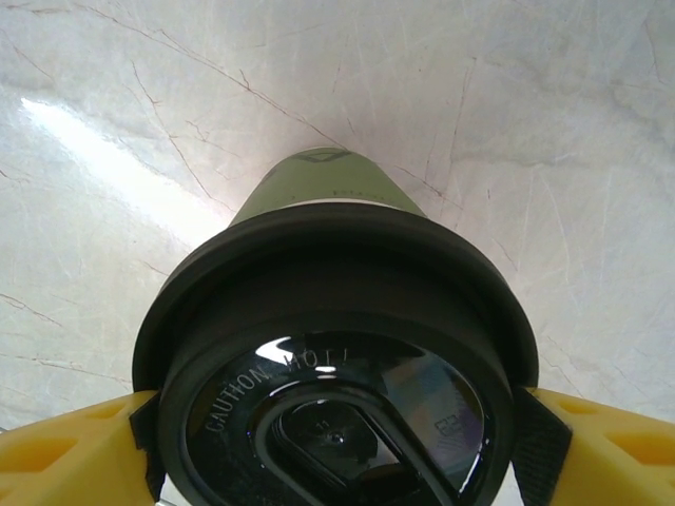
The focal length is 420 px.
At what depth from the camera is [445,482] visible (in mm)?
88

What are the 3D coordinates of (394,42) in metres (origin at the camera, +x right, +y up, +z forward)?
(0.025, 0.083, 0.162)

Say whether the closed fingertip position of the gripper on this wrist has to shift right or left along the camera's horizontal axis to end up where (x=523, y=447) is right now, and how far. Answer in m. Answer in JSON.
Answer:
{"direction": "right", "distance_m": 0.038}

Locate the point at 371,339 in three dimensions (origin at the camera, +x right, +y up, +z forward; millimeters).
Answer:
(7, -15, 73)

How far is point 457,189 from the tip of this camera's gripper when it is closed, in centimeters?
13.2

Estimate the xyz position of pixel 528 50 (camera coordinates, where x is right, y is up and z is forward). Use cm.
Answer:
(7.9, 8.2, 16.5)

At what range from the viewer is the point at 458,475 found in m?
0.088

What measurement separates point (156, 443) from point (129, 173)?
0.133 m

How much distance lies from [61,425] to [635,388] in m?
0.309

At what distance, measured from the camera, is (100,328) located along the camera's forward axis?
220 millimetres

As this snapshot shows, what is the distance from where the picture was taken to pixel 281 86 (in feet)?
0.552

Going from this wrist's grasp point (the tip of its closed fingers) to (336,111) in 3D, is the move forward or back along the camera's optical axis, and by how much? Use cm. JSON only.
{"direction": "forward", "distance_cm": 8.1}

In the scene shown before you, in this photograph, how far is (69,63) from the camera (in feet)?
0.527

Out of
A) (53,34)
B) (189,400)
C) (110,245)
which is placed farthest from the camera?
(110,245)

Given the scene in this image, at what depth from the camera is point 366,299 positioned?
0.072 meters

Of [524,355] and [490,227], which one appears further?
[490,227]

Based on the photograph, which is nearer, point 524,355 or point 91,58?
point 524,355

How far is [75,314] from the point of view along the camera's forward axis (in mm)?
215

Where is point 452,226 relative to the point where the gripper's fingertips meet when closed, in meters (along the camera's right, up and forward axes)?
(0.057, 0.049, 0.108)

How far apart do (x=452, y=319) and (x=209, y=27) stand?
145mm

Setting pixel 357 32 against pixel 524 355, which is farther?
pixel 357 32

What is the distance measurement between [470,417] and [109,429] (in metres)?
0.067

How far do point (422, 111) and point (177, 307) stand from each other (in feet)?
0.443

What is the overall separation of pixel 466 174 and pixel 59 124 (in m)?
0.177

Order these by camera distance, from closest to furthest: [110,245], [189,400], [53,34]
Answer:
1. [189,400]
2. [53,34]
3. [110,245]

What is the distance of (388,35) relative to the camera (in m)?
0.161

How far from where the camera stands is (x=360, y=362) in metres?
0.075
